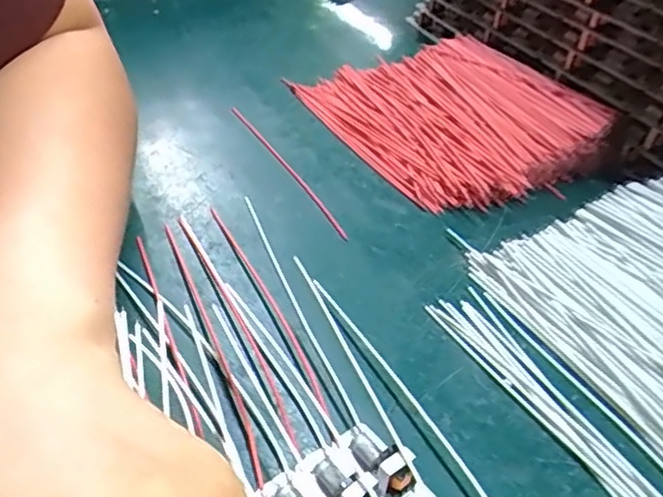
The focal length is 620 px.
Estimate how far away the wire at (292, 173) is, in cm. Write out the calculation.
Edges: (234, 107), (348, 239)
True size ~ 9.6 cm
Size in the image = sqrt((348 - 234)**2 + (239 - 107)**2) = 174 px
Depth = focal length * true size / size in the image = 620 * 9.6 / 174 = 34.2 cm
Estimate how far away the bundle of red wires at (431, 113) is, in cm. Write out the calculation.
Edges: (287, 82), (613, 120)
True size ~ 19.5 cm
Size in the image = sqrt((613 - 287)**2 + (120 - 82)**2) = 328 px
Depth = focal length * true size / size in the image = 620 * 19.5 / 328 = 36.9 cm
